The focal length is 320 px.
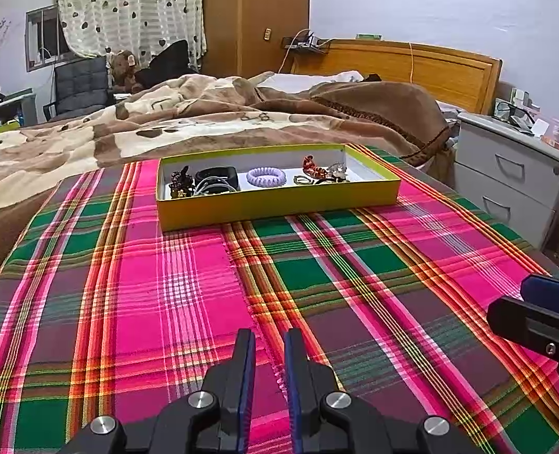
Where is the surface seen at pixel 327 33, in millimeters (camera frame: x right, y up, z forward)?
(330, 1335, 1891)

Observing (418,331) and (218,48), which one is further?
(218,48)

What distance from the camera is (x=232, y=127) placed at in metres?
0.90

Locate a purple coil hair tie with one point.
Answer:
(265, 177)

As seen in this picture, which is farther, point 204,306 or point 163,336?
point 204,306

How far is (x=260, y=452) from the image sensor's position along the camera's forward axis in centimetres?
12.6

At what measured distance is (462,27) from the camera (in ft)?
3.59

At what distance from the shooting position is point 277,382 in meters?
0.17

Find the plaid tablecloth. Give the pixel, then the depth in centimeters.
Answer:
[183,287], 23.4 centimeters

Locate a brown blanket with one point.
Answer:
(225, 110)

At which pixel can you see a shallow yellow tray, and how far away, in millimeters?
[277, 206], 331 millimeters

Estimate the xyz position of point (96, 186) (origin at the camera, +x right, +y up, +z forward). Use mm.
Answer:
(-269, 65, 413)

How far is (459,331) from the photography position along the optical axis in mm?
198

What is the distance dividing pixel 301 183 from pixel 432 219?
0.17m

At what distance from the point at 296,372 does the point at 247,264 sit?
6.93 inches

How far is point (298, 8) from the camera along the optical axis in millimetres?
1938

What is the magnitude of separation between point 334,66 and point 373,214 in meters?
1.78

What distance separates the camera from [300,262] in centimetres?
26.9

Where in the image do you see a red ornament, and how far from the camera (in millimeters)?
[311,162], 456 millimeters

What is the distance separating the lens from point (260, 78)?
6.416ft

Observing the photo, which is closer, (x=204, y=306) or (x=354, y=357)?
(x=354, y=357)

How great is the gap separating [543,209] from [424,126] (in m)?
0.46
